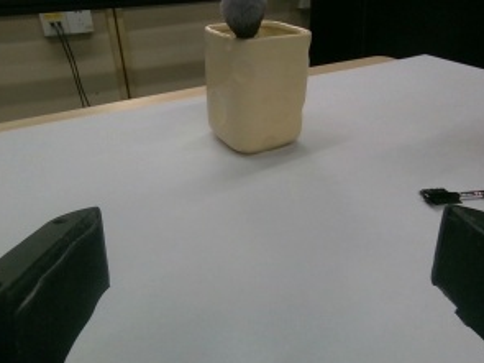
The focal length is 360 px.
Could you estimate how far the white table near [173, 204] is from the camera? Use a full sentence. In this image, the depth of the white table is roughly 28.9 centimetres.
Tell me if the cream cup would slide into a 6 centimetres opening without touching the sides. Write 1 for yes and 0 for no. 0
